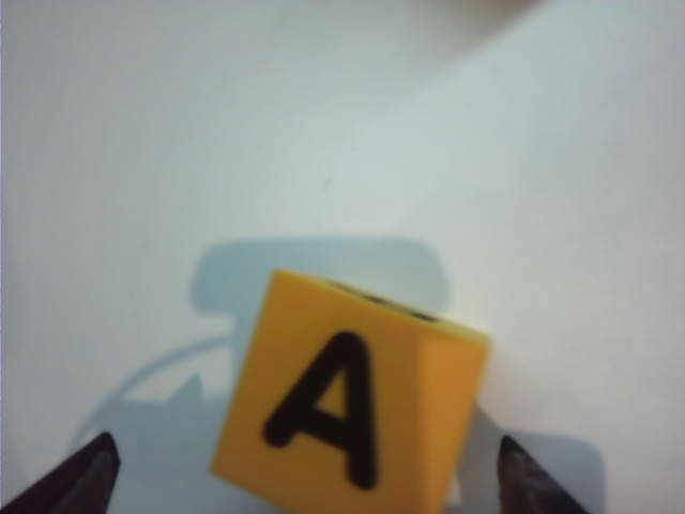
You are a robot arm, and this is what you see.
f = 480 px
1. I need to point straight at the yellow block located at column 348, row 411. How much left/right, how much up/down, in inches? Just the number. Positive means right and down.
0.3, -0.2
